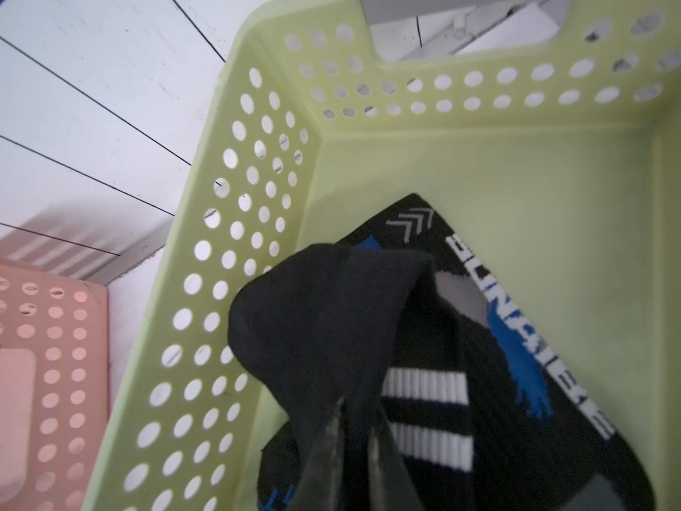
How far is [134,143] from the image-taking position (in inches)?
8.28

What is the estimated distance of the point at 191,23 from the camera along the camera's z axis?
6.50 inches

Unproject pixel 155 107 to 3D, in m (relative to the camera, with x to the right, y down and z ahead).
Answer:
(-0.122, -0.091, 0.195)

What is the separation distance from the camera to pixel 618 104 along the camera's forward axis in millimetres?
127

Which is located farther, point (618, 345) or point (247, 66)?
point (247, 66)

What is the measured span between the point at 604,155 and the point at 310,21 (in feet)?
0.517

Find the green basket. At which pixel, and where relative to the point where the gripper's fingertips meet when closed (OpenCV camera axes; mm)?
[532, 177], offset (99, -90, 55)

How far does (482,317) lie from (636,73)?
11.6 cm

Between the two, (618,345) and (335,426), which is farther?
(618,345)

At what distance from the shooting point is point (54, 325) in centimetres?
21.7

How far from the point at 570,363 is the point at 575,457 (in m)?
0.037

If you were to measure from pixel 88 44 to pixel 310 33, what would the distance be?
12.1 centimetres

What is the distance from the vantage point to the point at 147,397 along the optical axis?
0.400 feet

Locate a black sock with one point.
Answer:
(324, 310)

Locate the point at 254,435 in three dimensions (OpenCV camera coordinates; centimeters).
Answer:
(-5.0, 10.0, 17.3)

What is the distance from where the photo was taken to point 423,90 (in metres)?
0.151

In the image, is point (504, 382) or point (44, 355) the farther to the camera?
point (44, 355)

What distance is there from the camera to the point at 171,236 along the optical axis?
0.128 meters

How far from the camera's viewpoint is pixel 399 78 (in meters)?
0.149
